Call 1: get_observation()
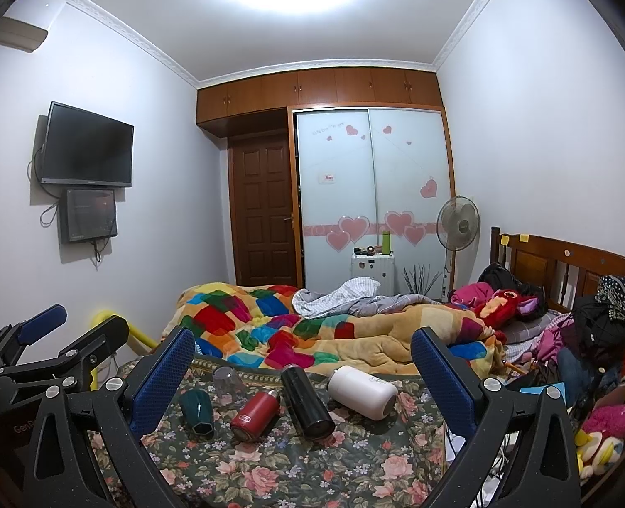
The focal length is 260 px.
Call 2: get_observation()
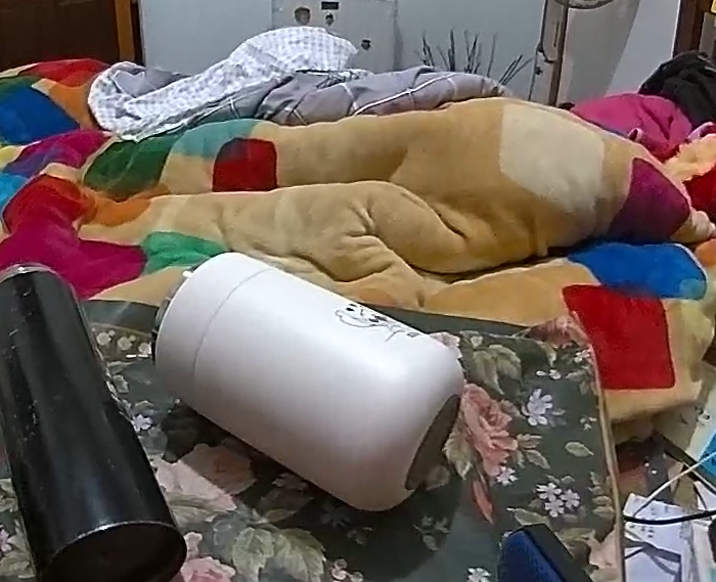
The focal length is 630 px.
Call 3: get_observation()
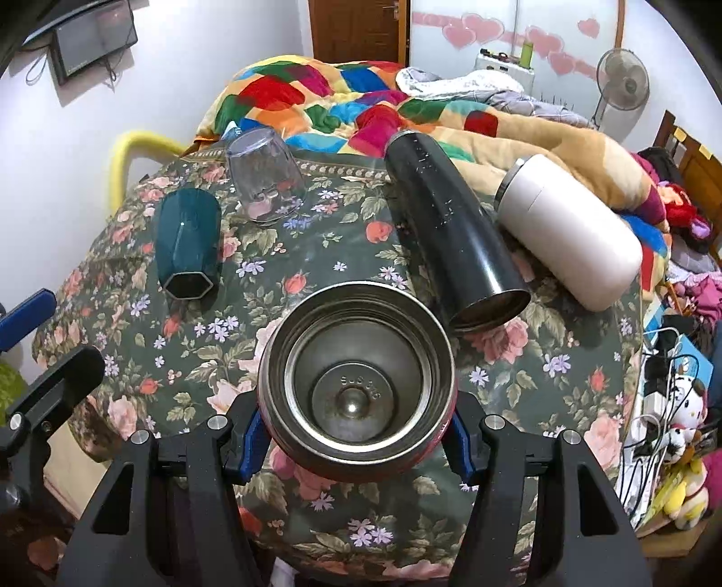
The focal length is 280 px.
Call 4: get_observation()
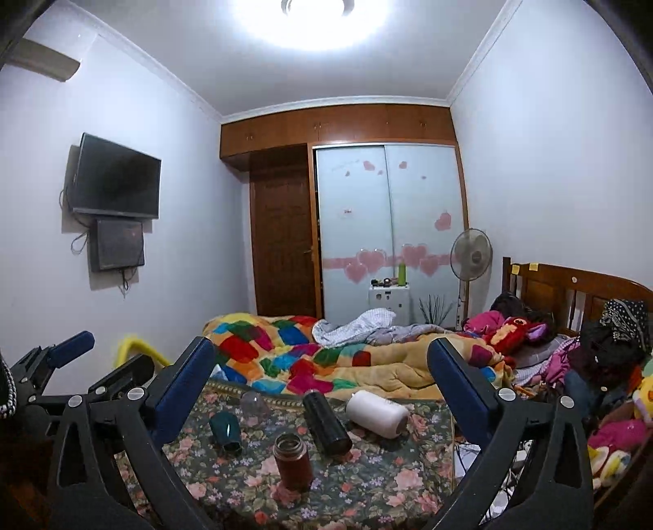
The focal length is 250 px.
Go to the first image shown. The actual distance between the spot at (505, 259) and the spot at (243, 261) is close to 9 feet.
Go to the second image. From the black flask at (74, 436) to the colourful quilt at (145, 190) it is 2 feet.
